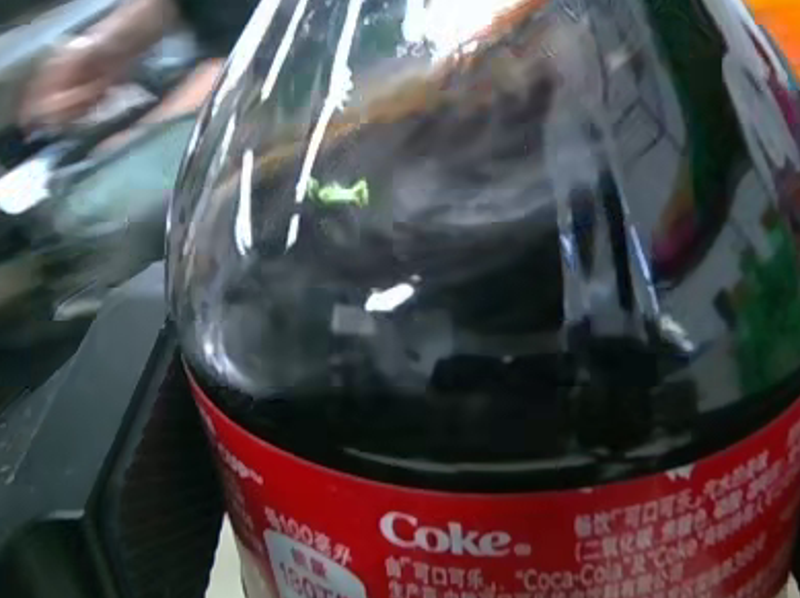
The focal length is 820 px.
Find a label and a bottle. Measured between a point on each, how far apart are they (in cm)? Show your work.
Label: pixel (624, 596), depth ≈ 5.8 cm
Bottle: pixel (455, 490), depth ≈ 5.4 cm
Offset across the image ≈ 1.5 cm
Depth offset = 5.8 - 5.4 = 0.4 cm
Distance = √(offset across the image² + depth offset²) = √(1.5² + 0.4²) = 1.6 cm
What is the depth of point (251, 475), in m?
0.062
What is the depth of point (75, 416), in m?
0.063
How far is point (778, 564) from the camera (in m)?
0.066
